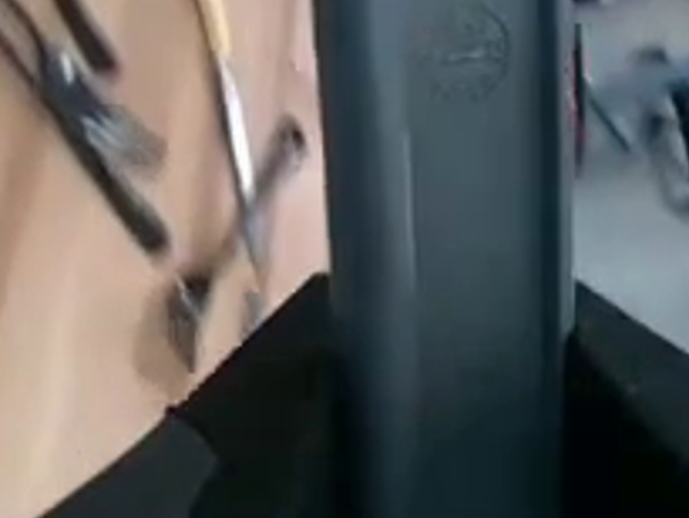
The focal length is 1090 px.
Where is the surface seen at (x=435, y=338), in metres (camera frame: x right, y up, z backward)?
(0.007, -0.006, -0.086)

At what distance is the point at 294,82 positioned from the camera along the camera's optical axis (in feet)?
2.080

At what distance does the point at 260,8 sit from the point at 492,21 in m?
0.557

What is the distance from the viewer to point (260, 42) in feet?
2.015

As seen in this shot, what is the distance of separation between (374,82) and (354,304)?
0.017m

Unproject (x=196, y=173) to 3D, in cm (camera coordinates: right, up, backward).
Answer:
(-7.3, 4.3, -53.8)

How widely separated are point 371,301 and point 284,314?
12 mm

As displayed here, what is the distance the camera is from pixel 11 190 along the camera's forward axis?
43.6 cm

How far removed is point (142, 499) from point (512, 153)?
0.124ft

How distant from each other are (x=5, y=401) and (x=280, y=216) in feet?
0.714

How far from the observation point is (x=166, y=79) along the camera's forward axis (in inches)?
20.93

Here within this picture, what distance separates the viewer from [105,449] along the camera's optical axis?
0.454 meters

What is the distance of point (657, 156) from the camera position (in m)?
4.010

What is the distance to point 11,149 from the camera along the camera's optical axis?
0.439 m

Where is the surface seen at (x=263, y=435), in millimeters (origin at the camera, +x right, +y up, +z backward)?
(-5, -11, -73)

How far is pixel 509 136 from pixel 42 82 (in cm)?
40.4

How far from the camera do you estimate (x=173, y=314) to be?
19.75 inches

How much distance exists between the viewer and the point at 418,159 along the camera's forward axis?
83mm

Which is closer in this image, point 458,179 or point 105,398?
point 458,179
